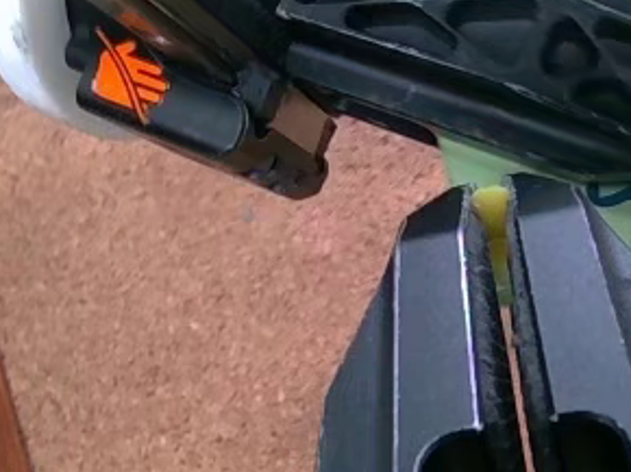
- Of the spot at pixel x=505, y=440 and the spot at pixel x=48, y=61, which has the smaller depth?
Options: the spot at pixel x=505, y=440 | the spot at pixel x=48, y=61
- the spot at pixel x=505, y=440
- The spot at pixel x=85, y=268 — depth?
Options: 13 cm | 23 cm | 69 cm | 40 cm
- 23 cm
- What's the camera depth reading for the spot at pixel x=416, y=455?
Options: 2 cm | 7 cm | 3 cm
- 7 cm
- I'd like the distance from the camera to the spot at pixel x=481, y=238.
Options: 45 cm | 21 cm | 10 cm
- 10 cm
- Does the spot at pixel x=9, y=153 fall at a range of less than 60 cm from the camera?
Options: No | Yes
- Yes
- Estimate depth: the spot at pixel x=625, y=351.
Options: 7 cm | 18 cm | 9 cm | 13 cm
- 7 cm
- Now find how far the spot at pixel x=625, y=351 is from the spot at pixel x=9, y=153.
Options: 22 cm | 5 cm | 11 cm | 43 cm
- 22 cm
